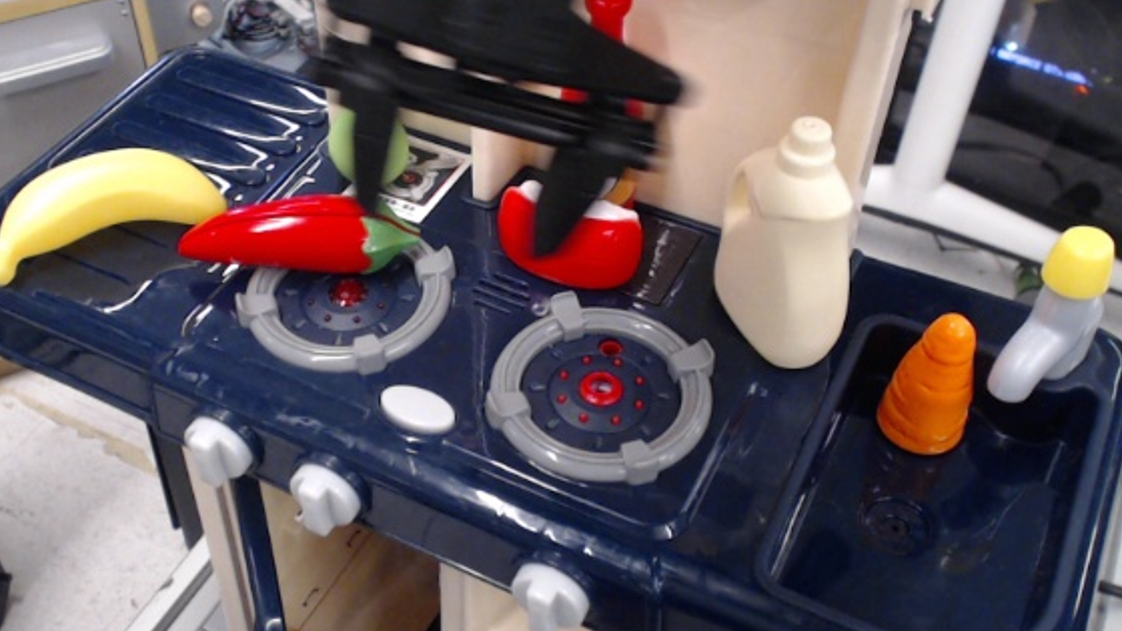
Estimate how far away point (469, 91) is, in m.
0.338
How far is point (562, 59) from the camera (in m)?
0.327
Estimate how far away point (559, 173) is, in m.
0.357
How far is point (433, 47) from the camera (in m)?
0.320
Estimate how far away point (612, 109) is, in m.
0.336
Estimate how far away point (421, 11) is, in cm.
32.7
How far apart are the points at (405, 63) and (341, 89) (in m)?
0.019
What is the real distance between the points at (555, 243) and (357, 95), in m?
0.076
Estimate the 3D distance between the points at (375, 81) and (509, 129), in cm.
4.1
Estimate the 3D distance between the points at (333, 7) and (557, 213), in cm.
8.6
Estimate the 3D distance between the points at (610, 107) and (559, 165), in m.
0.029
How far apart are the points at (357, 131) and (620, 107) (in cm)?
7.3
